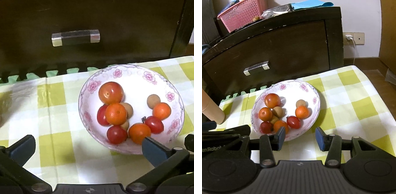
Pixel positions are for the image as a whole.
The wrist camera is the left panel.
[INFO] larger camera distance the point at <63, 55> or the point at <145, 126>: The point at <63, 55>
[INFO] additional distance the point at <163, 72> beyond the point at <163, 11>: 6.8 centimeters
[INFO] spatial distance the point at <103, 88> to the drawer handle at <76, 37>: 10.8 centimeters
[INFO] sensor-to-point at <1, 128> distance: 26.4 centimeters
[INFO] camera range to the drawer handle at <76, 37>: 29.1 centimeters
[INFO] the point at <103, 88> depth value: 27.5 centimeters
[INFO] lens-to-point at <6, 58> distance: 30.9 centimeters
